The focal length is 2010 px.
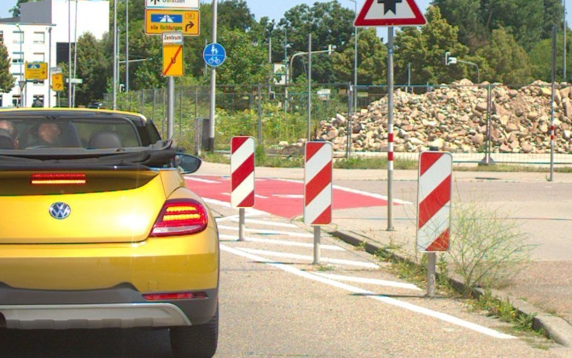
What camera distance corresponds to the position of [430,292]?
15.7 meters

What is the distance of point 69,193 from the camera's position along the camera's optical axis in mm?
10301

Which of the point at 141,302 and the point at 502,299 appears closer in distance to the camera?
the point at 141,302

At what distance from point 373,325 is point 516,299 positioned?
4.84 ft

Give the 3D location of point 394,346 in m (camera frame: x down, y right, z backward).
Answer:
(1.01, 0.66, -12.22)

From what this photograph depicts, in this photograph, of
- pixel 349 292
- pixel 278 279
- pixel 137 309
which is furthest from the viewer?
pixel 278 279

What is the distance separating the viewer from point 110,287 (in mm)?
9997

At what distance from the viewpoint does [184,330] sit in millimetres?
10121

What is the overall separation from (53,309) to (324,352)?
225cm

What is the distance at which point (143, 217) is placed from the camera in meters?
10.2

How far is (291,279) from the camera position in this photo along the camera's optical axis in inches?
665

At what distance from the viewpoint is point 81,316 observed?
32.8 feet

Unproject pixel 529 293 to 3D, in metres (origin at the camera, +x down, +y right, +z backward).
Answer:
(0.83, 1.79, -14.85)

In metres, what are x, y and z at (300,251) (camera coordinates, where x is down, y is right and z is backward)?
(0.70, 0.14, -19.64)

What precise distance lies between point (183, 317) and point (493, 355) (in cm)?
238

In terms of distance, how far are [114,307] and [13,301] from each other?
1.66 feet

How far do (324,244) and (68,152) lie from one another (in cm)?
956

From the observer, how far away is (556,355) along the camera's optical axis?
11933 millimetres

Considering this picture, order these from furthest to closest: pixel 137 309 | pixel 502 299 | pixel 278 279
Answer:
pixel 278 279 > pixel 502 299 > pixel 137 309

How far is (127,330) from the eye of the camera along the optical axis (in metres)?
10.1

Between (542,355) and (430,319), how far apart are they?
2.13 m

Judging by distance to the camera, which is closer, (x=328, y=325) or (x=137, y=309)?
(x=137, y=309)

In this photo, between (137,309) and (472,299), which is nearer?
(137,309)
